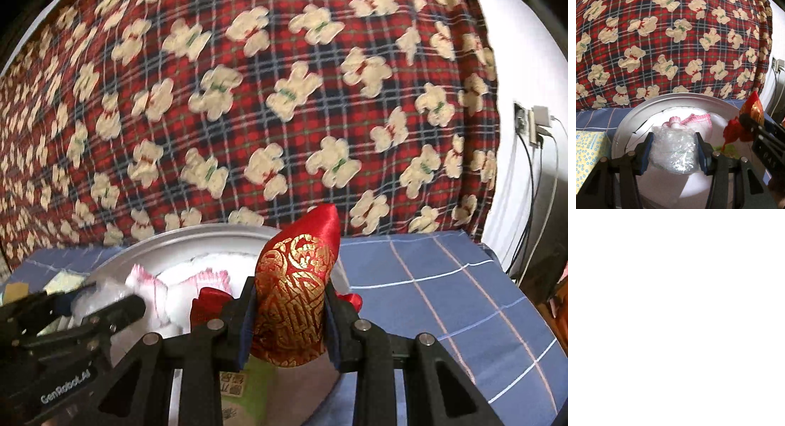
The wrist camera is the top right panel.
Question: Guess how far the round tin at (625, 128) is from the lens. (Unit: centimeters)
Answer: about 14.8cm

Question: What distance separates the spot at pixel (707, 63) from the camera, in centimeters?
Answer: about 29.4cm

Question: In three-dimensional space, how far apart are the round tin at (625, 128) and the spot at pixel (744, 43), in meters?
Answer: about 0.454m

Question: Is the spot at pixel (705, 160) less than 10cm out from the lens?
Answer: yes

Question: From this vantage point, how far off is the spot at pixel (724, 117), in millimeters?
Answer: about 255mm

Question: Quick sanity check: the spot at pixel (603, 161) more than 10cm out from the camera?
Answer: no

